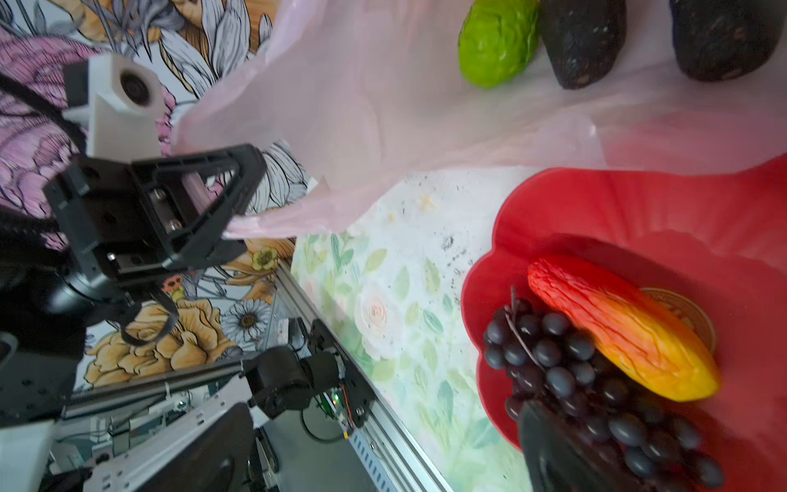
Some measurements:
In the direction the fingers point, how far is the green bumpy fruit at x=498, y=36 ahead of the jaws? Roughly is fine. 8 inches forward.
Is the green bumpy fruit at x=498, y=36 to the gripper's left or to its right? From what I can see, right.
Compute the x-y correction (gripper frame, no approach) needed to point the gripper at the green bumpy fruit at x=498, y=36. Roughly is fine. The gripper should go 4 inches right and 5 inches up.
